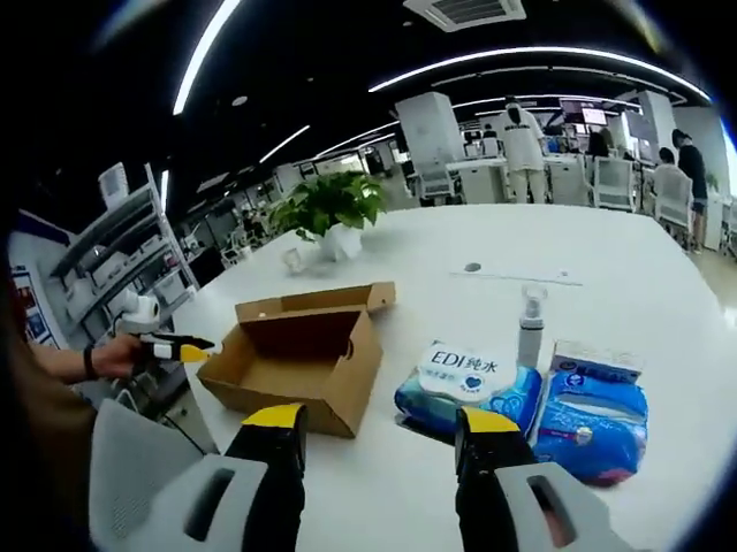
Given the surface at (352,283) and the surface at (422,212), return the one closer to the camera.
surface at (352,283)
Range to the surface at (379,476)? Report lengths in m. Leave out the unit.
0.213
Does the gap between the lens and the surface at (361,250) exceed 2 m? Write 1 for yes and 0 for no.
0
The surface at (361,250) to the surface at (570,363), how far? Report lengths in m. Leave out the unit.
0.755
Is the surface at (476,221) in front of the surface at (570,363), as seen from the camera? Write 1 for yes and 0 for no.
0
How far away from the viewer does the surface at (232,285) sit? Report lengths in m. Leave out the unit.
1.047
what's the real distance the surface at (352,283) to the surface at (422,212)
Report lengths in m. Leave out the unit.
0.641
